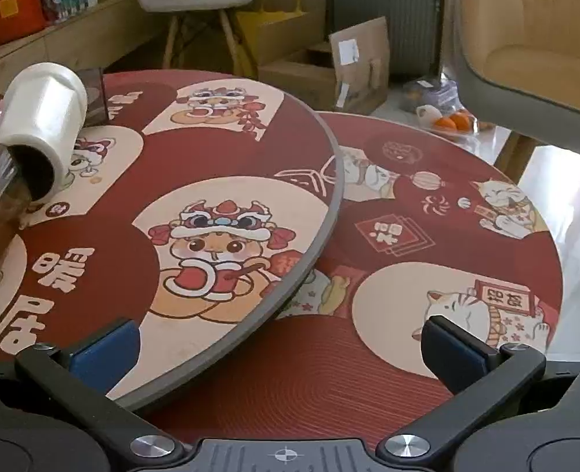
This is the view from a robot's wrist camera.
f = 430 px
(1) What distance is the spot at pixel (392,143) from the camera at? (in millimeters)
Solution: 512 mm.
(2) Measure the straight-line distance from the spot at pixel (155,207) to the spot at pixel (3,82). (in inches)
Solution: 37.9 in.
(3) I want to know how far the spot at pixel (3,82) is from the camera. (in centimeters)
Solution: 90.5 cm.
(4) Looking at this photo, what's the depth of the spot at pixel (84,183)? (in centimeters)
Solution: 33.9 cm.
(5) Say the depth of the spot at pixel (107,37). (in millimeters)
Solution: 1376 mm.
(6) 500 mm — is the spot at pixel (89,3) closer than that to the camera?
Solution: No.
